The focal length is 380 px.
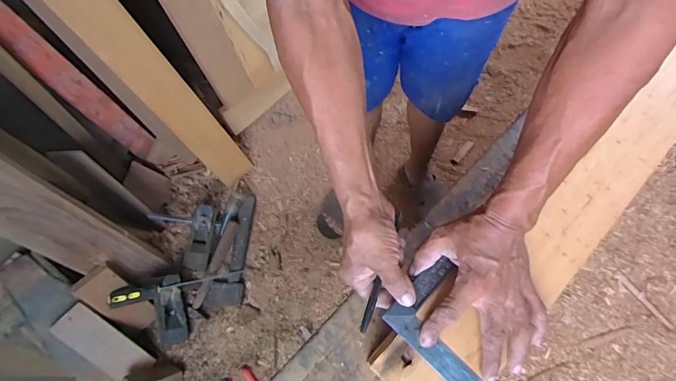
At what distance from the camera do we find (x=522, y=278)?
40.4 cm

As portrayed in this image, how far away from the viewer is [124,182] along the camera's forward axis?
1116 millimetres

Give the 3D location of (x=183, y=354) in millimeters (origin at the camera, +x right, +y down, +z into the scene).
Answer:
(-390, 414, 961)

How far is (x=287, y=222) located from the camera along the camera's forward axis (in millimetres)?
1149

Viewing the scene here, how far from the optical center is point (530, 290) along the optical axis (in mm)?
405

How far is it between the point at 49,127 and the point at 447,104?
0.981 m

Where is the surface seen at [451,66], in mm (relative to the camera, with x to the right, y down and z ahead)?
(203, -221, 665)

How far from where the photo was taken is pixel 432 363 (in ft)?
1.317

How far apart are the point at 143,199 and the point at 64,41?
1.518ft

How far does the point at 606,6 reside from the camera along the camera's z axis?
30.6 cm

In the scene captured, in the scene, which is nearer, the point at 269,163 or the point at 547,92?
the point at 547,92

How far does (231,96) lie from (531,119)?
0.916 m

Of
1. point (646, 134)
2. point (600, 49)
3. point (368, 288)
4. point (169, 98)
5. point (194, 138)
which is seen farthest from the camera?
point (194, 138)

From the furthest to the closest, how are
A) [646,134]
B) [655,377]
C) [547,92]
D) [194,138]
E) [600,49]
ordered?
[194,138] → [655,377] → [646,134] → [547,92] → [600,49]

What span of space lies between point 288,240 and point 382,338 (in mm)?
674

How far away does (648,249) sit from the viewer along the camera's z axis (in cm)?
65.4

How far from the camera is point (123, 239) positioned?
0.945 meters

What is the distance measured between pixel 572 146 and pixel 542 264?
0.156 metres

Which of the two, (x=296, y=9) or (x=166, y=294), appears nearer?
(x=296, y=9)

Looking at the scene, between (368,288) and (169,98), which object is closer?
(368,288)

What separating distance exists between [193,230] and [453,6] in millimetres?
888

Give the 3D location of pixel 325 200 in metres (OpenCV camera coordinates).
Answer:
(-0.038, 0.030, 1.182)

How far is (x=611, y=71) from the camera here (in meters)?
0.314
